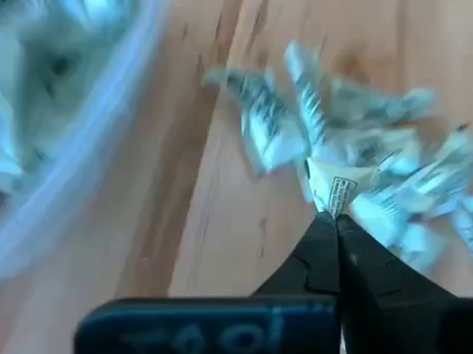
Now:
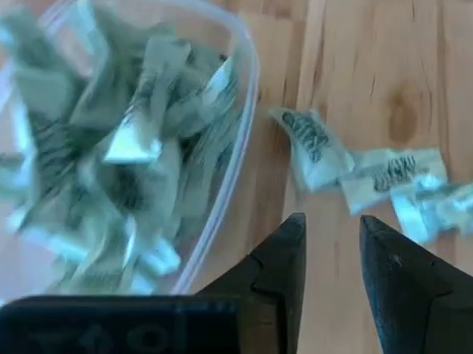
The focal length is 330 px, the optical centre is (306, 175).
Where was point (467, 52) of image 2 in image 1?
[428, 26]
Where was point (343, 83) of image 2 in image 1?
[290, 34]
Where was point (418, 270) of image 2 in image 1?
on the gripper
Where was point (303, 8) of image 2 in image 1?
out of view
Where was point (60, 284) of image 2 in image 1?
out of view
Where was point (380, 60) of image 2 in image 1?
[334, 17]
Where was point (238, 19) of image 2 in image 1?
out of view
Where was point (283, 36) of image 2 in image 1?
out of view
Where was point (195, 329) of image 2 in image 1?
on the gripper
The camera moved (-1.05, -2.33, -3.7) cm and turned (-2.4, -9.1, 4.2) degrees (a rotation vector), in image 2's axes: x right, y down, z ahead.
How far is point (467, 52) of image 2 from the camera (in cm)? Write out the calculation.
Match in image 1: (428, 26)
Lens distortion: small
Corrected for the turn = (428, 26) rotated by (2.4, 9.1, -4.2) degrees = (482, -14)
Shift in y = -14 − 52 = -66 px
Pixels from centre = -14 − 175 = -189 px
Depth = (focal length × move down − pixels from centre × move ahead) / shift = (330 × (-2.33) − (-189) × (-3.7)) / (-66) = (-768.9 − 699.3) / (-66) = -1468.2 / (-66) = 22.2 cm
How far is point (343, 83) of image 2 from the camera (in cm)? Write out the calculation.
Match in image 1: (290, 34)
Lens distortion: small
Corrected for the turn = (290, 34) rotated by (2.4, 9.1, -4.2) degrees = (332, 17)
Shift in y = 17 − 83 = -66 px
Pixels from centre = 17 − 175 = -158 px
Depth = (focal length × move down − pixels from centre × move ahead) / shift = (330 × (-2.33) − (-158) × (-3.7)) / (-66) = (-768.9 − 584.6) / (-66) = -1353.5 / (-66) = 20.5 cm
